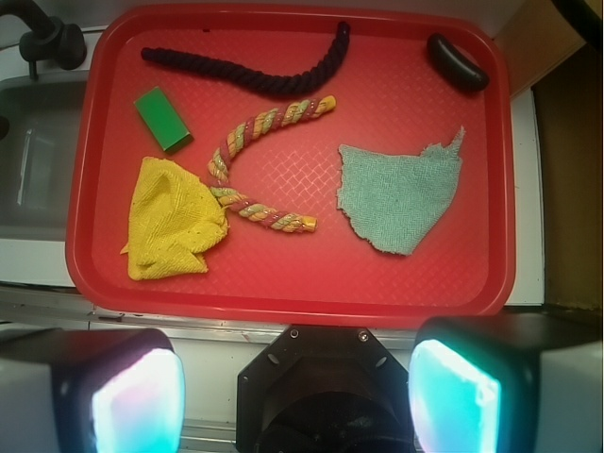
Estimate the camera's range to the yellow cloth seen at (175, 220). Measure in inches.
10.8 in
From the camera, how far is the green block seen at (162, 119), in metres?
0.291 m
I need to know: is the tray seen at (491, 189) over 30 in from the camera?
no
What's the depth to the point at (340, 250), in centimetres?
28.5 cm
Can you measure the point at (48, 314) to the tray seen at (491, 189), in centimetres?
45.0 cm
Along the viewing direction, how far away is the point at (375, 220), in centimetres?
28.1 cm
